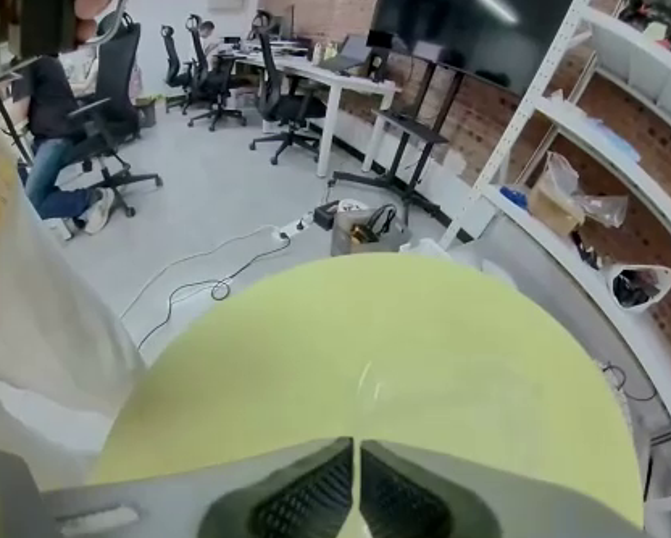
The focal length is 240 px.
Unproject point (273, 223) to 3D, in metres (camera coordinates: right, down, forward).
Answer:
(-0.368, -0.274, 1.461)

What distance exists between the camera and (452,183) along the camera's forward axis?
1807 mm

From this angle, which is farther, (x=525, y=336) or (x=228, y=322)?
(x=525, y=336)

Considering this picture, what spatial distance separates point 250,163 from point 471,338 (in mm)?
2134

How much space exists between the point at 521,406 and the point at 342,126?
9.199ft

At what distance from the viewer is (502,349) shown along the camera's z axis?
0.777ft

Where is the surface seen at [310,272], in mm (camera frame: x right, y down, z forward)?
(-27, 3, 264)

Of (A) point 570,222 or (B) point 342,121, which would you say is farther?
(B) point 342,121

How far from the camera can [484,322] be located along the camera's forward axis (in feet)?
0.845

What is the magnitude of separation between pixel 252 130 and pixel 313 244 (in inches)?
77.95

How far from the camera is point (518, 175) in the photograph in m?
1.350

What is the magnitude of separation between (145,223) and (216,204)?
1.471ft

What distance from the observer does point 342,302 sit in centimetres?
24.3

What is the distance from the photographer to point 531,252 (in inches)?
54.63

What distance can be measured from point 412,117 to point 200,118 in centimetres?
241.3

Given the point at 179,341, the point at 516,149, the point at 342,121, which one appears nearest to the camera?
the point at 179,341

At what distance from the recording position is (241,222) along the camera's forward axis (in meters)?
1.426

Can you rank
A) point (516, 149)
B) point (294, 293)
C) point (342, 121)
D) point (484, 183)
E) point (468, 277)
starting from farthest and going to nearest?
1. point (342, 121)
2. point (516, 149)
3. point (484, 183)
4. point (468, 277)
5. point (294, 293)

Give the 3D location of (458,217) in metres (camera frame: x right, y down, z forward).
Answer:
(0.608, -0.275, 1.150)

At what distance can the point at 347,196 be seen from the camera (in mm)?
1847

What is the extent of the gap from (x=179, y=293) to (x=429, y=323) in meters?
1.128

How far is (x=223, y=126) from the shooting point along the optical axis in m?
2.545
